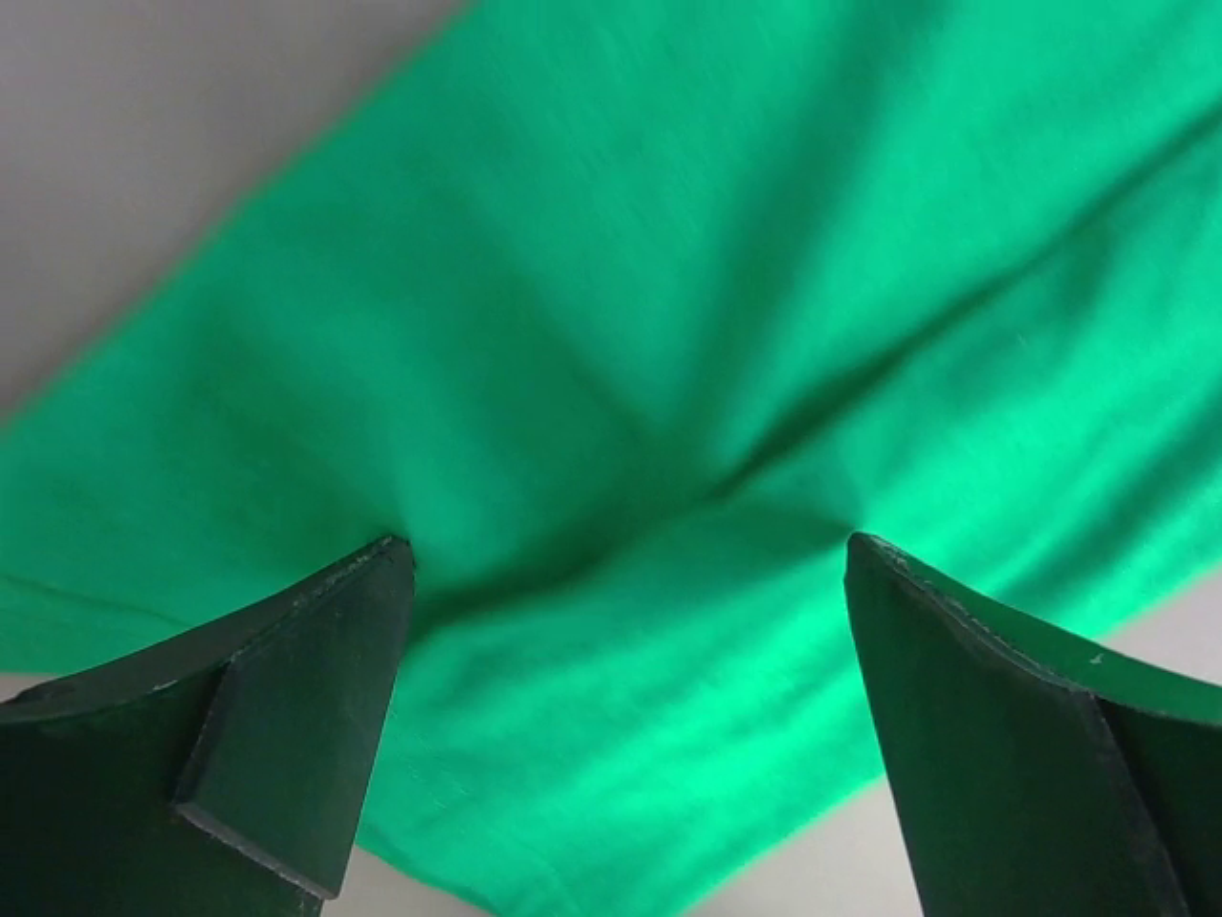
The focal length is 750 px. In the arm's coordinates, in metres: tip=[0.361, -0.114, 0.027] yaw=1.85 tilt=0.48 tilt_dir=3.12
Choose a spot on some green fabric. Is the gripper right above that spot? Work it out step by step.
Green fabric: at (655, 297)
Going straight down, the gripper lands at: (619, 535)
Offset right in the picture ≈ 0.007 m
Offset up in the picture ≈ 0.050 m
Picture right, in the arm's axes = (cos(yaw), sin(yaw)) = (cos(1.85), sin(1.85)) = (-0.276, 0.961)
Picture up, in the arm's axes = (-sin(yaw), cos(yaw)) = (-0.961, -0.276)
Move = offset right × picture right + offset up × picture up = 0.007 × (-0.276, 0.961) + 0.050 × (-0.961, -0.276) = (-0.050, -0.007) m
Target = tip + move = (0.361, -0.114) + (-0.050, -0.007) = (0.311, -0.121) m
Distance to move = √((-0.050)² + (-0.007)²) = 0.050 m
Lined up (within 0.02 m)? 0.050 ≥ 0.02, so no
